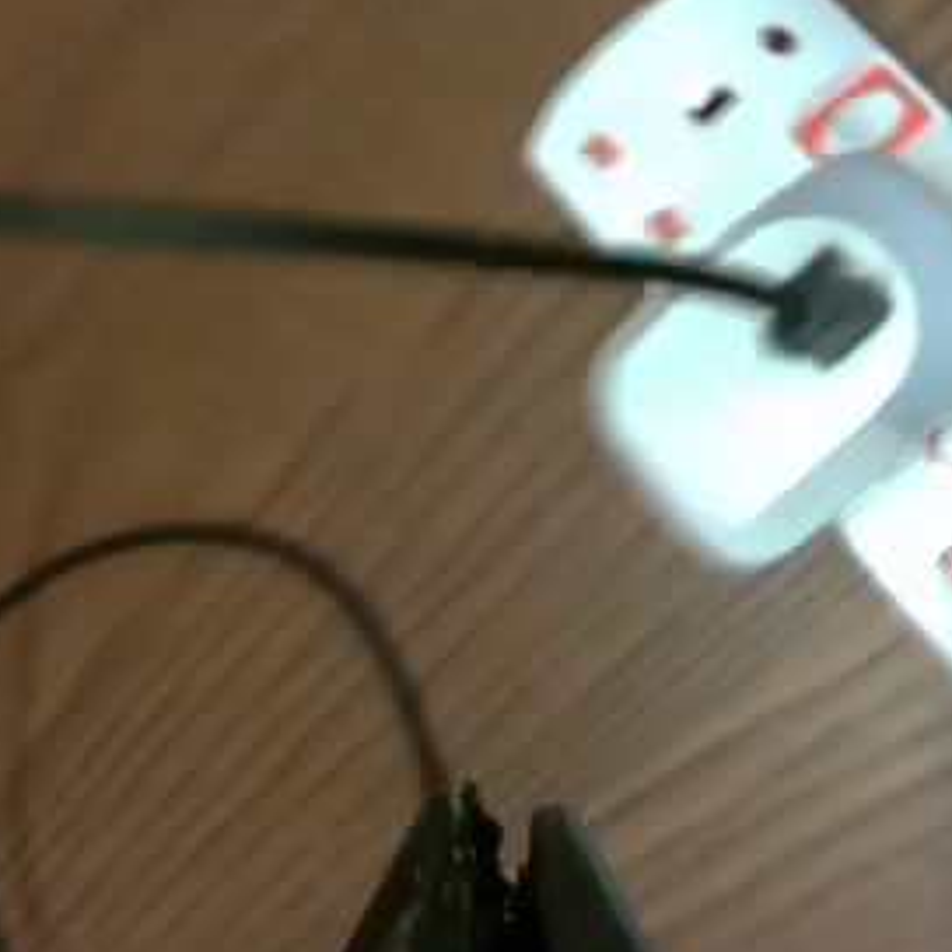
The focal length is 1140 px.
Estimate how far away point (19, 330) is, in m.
0.35
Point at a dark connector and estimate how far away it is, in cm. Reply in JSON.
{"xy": [831, 309], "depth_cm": 17.9}
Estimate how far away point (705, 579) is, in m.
0.25
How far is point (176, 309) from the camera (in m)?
0.32
